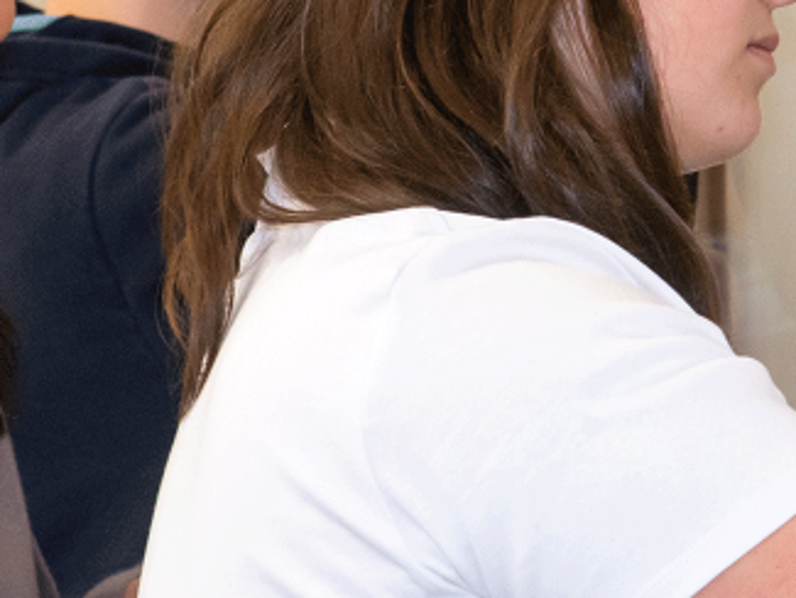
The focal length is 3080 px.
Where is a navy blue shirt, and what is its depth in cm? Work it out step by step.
Position in the image: (74, 275)
Endpoints: (45, 15), (99, 579)
Apparent span = sqrt((99 - 45)^2 + (579 - 15)^2) = 567 px
Physical span ≈ 24.9 cm
Depth = focal length * physical span / apparent span = 3080 * 24.9 / 567 = 135.3 cm
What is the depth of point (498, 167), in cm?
98.1
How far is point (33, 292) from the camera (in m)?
1.357
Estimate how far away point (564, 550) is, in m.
0.898
